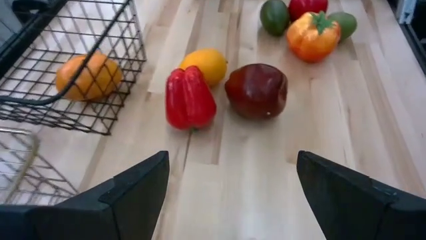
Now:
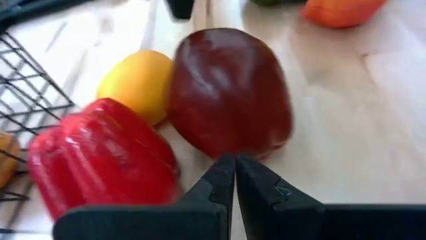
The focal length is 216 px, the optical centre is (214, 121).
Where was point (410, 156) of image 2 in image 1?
[312, 124]
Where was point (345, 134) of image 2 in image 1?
[291, 110]
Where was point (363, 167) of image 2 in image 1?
[293, 124]
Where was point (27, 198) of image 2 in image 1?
[122, 106]
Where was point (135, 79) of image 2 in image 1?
[203, 59]
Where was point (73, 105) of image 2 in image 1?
[145, 61]
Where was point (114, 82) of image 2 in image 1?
[192, 58]
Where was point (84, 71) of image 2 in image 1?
[151, 41]
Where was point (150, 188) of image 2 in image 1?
[209, 106]
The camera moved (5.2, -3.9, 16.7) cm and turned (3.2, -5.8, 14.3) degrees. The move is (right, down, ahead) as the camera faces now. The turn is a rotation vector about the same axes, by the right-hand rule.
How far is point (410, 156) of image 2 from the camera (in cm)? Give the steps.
In image 1: (312, 124)
Lens distortion: small
Without the rotation = (312, 124) rotated by (-3.2, 5.8, -14.3) degrees = (338, 108)
Shift in x = 338 - 410 = -72 px
Pixels from centre = 338 - 214 = 124 px
Depth = (focal length * move right - pixels from centre * move ahead) / shift = (216 * 5.2 - 124 * 16.7) / (-72) = (1123.2 - 2070.8) / (-72) = -947.6 / (-72) = 13.2 cm
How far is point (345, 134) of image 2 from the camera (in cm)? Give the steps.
In image 1: (291, 110)
Lens distortion: small
Without the rotation = (291, 110) rotated by (-3.2, 5.8, -14.3) degrees = (312, 100)
Shift in y = 100 - 134 = -34 px
Pixels from centre = 100 - 121 = -21 px
Depth = (focal length * move down - pixels from centre * move ahead) / shift = (216 * (-3.9) - (-21) * 16.7) / (-34) = (-842.4 - (-350.7)) / (-34) = -491.7 / (-34) = 14.5 cm
